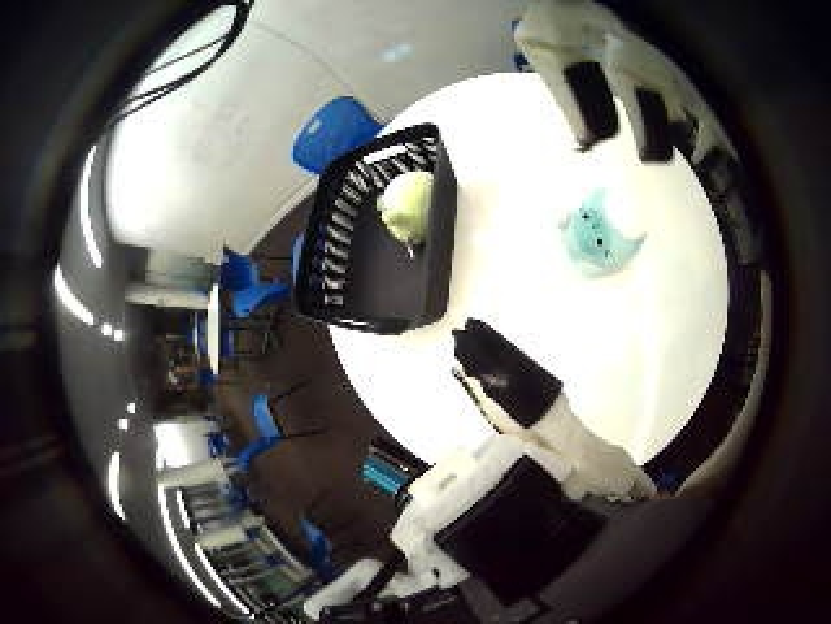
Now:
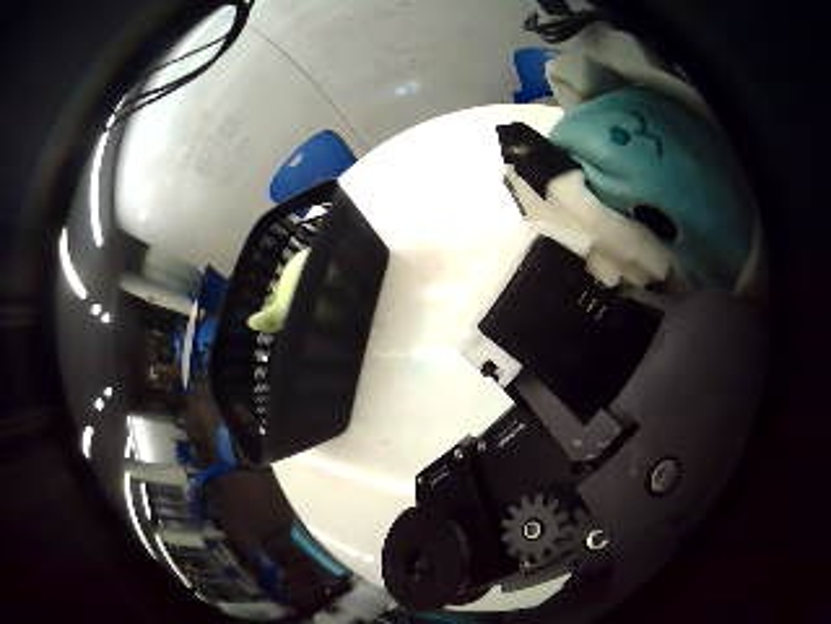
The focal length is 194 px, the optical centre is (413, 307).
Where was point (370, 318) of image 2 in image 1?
[453, 225]
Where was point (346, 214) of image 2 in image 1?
[443, 147]
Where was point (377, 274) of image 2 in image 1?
[455, 194]
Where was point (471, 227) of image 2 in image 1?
[516, 163]
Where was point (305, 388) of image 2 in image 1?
[436, 260]
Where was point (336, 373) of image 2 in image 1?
[444, 258]
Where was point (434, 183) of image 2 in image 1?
[480, 133]
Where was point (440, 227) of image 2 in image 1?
[493, 163]
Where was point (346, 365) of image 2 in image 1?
[447, 255]
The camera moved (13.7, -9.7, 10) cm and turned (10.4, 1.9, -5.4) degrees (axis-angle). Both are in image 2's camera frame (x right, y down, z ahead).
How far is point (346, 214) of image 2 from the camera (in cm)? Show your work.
Same point in image 1: (443, 147)
Lens distortion: too large to triangulate
Depth by eye ≈ 20.1 cm
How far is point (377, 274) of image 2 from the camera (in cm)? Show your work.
Same point in image 1: (455, 194)
Lens distortion: too large to triangulate
Depth by eye ≈ 27.6 cm
